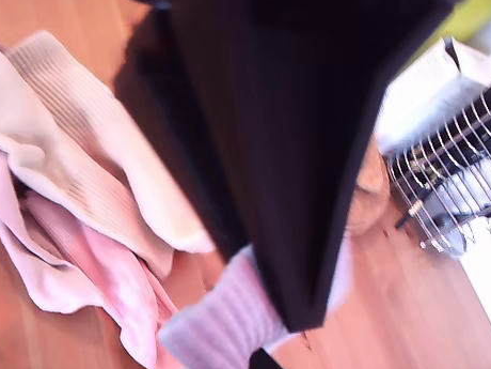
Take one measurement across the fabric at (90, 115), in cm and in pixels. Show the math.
Real size ≈ 21.0 cm
Edges: (26, 39), (203, 251)
Size in the image = √((203 − 26)² + (251 − 39)²) = 276 px
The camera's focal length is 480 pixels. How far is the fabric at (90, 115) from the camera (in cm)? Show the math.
Distance from the camera = focal length × real size / size in the image = 480 × 21.0 / 276 = 36.5 cm
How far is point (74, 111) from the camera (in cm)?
37.4
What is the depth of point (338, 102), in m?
0.115
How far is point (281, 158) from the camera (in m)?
0.109
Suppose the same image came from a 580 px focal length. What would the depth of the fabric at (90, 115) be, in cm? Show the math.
Distance from the camera = focal length × real size / size in the image = 580 × 21.0 / 276 = 44.1 cm
